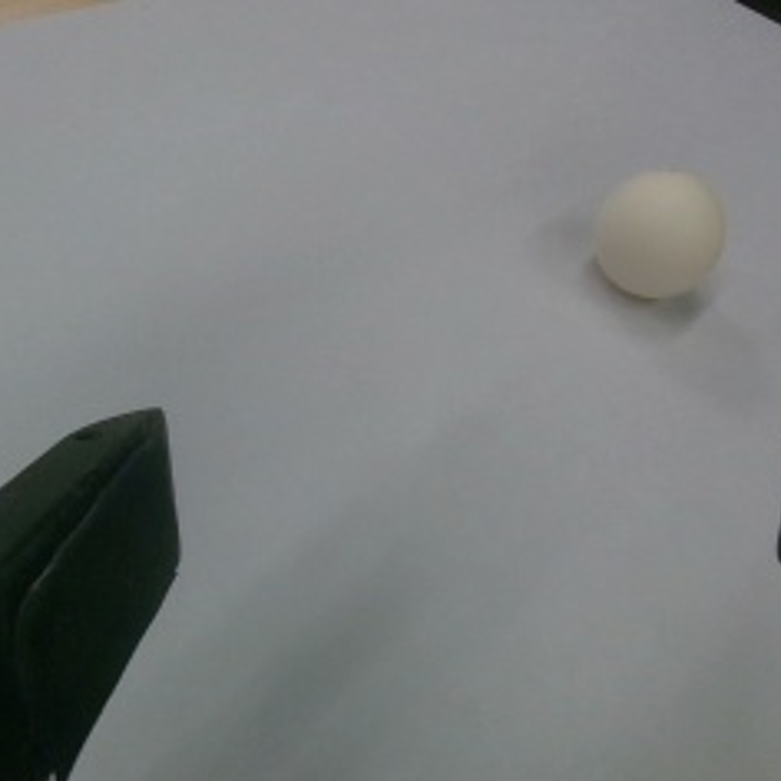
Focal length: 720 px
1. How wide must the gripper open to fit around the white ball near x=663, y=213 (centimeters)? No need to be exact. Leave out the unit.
4
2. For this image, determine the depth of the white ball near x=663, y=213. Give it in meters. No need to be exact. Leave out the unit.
0.21
